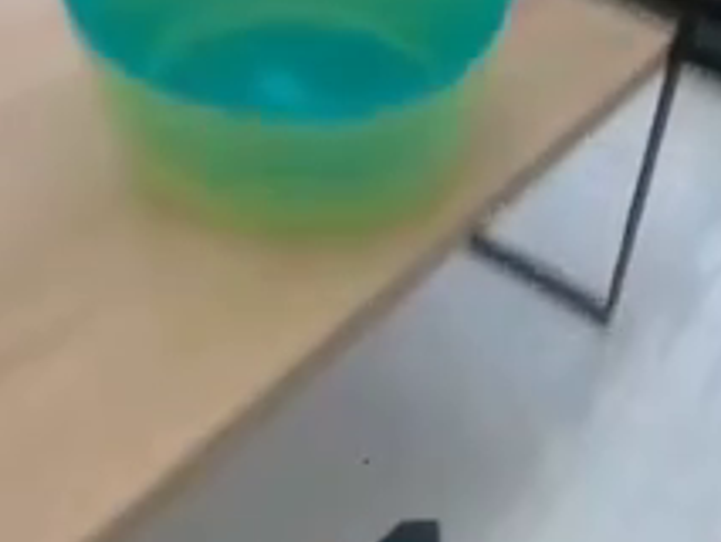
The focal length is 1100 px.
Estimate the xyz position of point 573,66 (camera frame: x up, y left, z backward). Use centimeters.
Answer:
(7.0, -7.5, -38.1)

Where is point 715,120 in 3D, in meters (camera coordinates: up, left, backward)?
(0.087, -0.206, -0.625)

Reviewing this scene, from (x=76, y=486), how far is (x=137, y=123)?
0.322ft

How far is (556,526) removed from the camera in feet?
1.41

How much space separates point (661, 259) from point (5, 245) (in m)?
0.34

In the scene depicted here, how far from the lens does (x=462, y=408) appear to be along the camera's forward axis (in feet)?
1.55

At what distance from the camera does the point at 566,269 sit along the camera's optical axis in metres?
0.53

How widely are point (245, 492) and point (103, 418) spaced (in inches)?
7.15

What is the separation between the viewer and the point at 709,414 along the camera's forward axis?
471mm

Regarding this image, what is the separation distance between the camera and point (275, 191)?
30.6cm

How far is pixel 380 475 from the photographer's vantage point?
44.7cm

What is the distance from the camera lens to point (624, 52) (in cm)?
38.9

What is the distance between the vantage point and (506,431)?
46.3cm

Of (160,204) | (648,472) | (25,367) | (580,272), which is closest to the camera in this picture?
(25,367)

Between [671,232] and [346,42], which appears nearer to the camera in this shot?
[346,42]

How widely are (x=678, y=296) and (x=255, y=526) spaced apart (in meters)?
0.23

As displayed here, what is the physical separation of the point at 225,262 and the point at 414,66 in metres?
0.09

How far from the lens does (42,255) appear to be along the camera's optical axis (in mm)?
307

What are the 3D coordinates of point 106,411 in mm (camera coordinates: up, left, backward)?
(-34, 60, -270)

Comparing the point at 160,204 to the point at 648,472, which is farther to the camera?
the point at 648,472

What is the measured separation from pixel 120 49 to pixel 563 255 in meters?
0.28

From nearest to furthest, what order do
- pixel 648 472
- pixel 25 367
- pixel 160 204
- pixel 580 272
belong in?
pixel 25 367 < pixel 160 204 < pixel 648 472 < pixel 580 272
